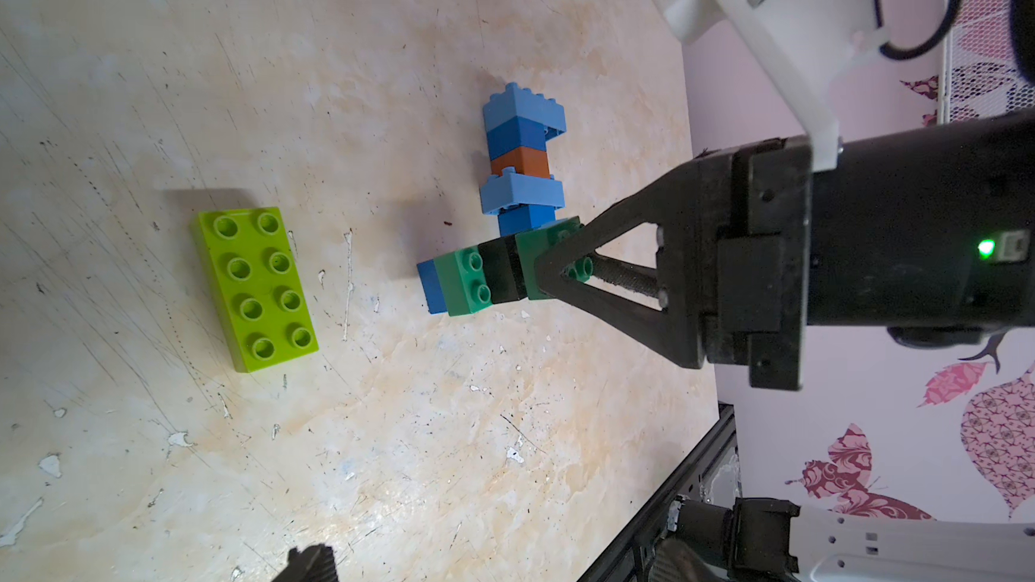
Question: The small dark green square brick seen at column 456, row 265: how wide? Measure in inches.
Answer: 0.9in.

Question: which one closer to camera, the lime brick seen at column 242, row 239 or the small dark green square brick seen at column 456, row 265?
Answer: The lime brick.

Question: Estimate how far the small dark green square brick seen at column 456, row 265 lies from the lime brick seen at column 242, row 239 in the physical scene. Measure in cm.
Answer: 9.4cm.

